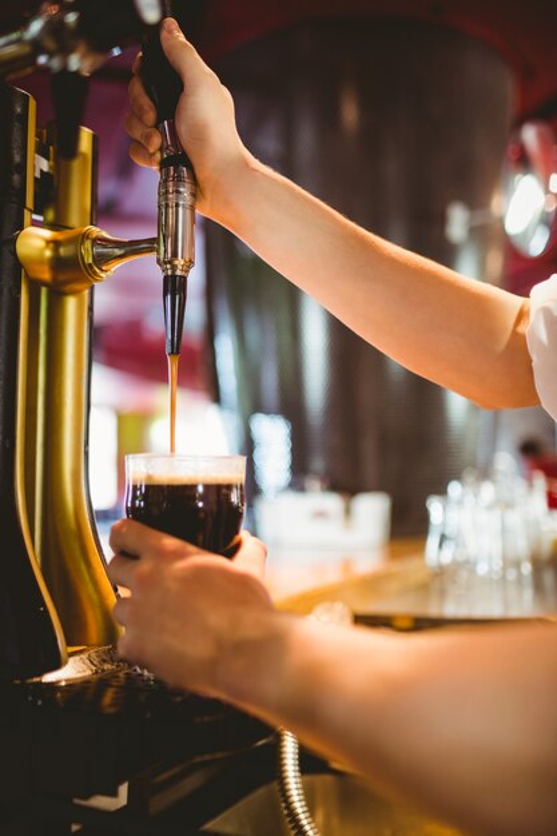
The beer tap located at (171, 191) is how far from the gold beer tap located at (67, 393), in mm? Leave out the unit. 172
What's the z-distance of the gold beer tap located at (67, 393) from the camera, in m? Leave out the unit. 0.944
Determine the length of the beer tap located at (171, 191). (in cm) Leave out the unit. 24.3
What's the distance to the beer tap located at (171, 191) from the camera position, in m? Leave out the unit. 0.885
